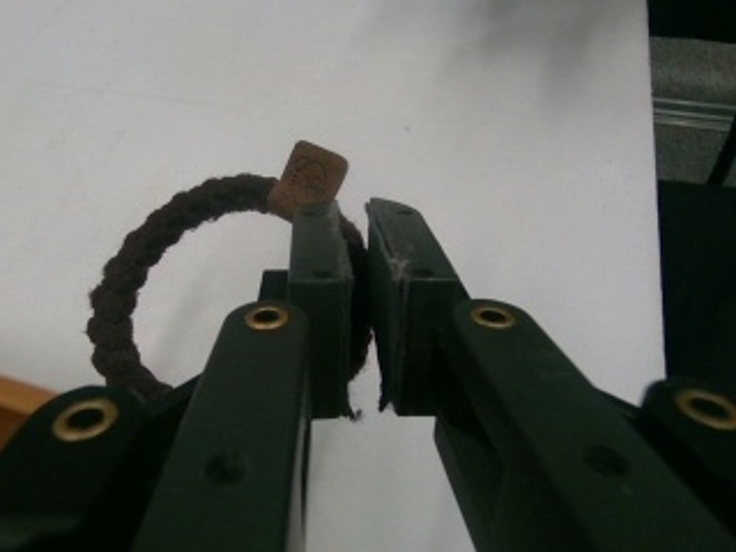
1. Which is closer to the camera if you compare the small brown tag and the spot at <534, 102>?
small brown tag
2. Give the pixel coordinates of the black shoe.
black shoe not visible
